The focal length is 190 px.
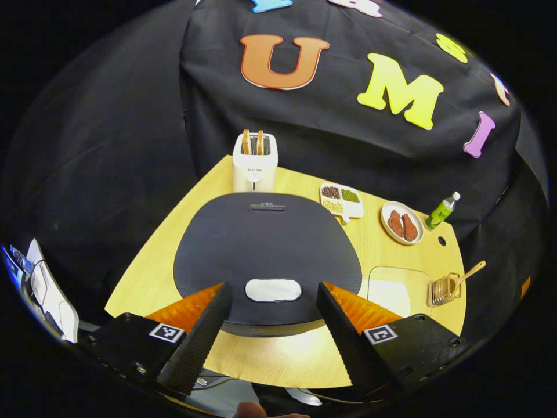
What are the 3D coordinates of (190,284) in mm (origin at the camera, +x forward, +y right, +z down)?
(148, -84, 80)

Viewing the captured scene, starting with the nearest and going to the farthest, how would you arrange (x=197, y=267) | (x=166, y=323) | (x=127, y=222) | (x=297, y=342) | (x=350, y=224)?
1. (x=166, y=323)
2. (x=197, y=267)
3. (x=297, y=342)
4. (x=350, y=224)
5. (x=127, y=222)

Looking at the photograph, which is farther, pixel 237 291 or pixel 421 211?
pixel 421 211

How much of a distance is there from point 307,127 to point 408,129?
39.8 cm

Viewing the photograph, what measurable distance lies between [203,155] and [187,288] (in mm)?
765

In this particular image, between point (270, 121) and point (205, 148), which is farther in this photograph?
point (205, 148)

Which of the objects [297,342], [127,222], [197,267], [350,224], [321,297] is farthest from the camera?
[127,222]

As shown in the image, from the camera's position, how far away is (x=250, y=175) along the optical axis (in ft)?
1.372

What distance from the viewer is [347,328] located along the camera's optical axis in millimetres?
78

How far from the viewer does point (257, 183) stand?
1.432ft

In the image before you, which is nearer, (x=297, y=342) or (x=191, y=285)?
(x=191, y=285)

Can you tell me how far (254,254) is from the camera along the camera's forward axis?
18.8 centimetres

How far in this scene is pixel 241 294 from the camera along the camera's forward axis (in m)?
0.149

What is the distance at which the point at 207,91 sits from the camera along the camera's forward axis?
539 millimetres

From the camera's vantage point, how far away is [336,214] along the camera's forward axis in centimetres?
51.2

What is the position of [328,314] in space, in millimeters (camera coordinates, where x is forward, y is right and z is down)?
(110, 36, 87)

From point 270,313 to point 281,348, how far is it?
0.741 feet

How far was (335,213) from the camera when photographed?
20.15 inches

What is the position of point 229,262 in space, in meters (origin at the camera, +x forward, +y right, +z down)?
(0.175, -0.050, 0.061)

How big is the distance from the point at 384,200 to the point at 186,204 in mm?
668

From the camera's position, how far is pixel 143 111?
43.3 centimetres

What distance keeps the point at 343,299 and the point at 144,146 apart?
0.767m

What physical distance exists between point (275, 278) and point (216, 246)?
0.245ft
